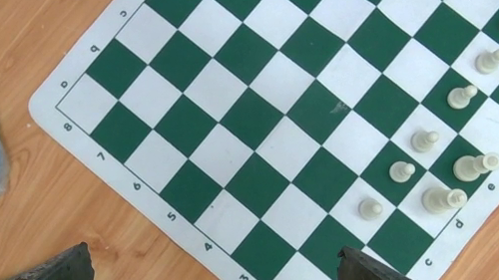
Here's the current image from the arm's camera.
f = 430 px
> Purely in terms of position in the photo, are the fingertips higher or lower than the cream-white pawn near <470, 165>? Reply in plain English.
In the photo, the fingertips appear lower than the cream-white pawn near <470, 165>.
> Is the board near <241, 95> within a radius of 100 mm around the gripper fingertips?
No
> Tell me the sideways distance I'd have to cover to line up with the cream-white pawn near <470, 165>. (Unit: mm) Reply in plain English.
184 mm right, approximately.
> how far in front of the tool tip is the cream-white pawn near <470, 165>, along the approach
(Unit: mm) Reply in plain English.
138 mm from the fingertips.
